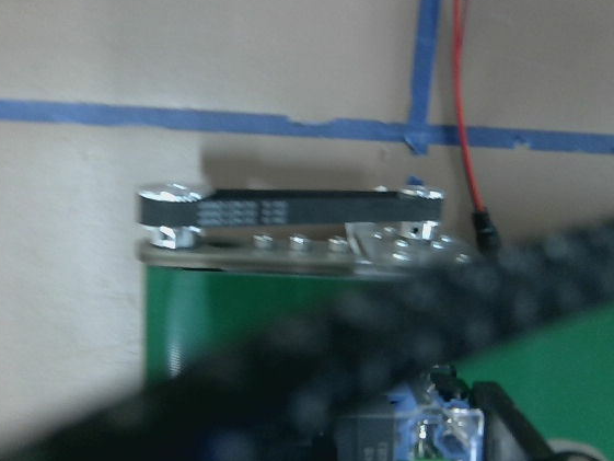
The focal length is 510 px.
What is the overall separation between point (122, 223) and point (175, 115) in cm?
6.0

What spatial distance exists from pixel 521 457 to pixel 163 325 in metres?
0.125

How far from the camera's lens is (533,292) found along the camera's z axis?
0.171 m

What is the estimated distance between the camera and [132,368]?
0.270 m

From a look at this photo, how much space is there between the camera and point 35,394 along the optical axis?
271 millimetres

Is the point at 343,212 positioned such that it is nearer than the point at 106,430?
No

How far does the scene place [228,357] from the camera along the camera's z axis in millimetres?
145

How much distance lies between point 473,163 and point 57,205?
20.5cm

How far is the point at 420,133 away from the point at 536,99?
0.058 metres

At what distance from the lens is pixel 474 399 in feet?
0.479

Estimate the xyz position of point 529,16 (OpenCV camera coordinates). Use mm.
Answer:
(103, -99, 235)

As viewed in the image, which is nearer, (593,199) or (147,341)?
(147,341)

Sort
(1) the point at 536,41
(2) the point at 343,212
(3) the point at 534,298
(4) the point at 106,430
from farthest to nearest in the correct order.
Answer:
1. (1) the point at 536,41
2. (2) the point at 343,212
3. (3) the point at 534,298
4. (4) the point at 106,430

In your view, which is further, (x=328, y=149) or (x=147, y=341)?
(x=328, y=149)

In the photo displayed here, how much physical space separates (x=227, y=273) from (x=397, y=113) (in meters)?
0.118

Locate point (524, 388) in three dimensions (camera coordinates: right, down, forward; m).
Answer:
(0.087, 0.063, 0.205)

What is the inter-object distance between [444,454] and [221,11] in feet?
0.652

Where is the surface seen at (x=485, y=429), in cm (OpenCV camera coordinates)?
(4.8, 5.4, 13.8)

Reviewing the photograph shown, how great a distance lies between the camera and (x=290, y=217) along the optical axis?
7.61 inches

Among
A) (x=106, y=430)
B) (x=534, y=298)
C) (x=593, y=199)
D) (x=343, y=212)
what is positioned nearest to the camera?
(x=106, y=430)

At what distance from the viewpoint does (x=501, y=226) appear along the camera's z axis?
25.9 centimetres

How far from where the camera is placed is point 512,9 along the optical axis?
9.21 inches

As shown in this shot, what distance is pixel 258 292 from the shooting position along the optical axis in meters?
0.186
